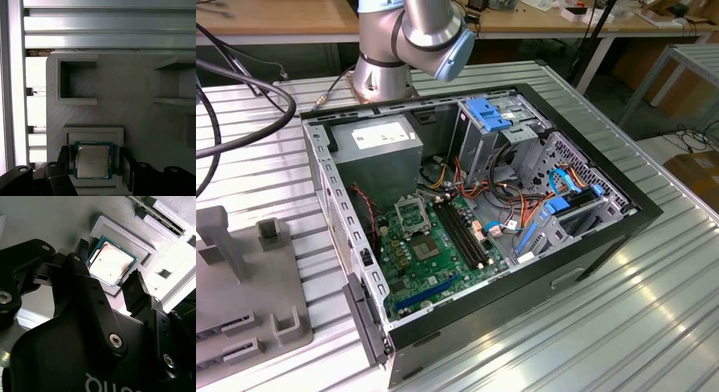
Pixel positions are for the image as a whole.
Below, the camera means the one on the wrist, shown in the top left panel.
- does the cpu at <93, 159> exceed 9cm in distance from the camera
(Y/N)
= Y.
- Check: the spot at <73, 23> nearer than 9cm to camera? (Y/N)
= N.
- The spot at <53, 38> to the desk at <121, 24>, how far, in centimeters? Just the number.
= 7.1
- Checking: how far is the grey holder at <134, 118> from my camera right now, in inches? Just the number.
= 6.6
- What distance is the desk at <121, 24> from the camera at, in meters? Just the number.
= 0.168
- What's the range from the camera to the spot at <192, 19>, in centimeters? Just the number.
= 17.5
